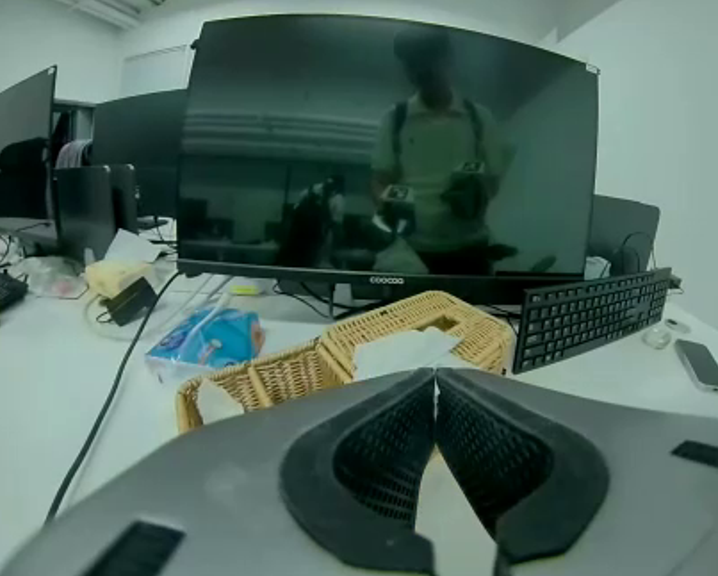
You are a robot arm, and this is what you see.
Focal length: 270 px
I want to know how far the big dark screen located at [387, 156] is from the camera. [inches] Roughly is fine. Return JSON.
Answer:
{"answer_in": 12}
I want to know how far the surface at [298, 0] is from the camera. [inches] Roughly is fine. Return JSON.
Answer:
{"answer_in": 75}
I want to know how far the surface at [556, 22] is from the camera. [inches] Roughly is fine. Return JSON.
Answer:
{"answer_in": 58}
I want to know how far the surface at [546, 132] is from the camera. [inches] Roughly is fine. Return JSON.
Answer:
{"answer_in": 11}
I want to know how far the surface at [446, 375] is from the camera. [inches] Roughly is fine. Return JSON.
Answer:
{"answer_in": 4}
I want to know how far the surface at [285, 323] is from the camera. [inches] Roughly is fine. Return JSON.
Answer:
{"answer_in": 19}
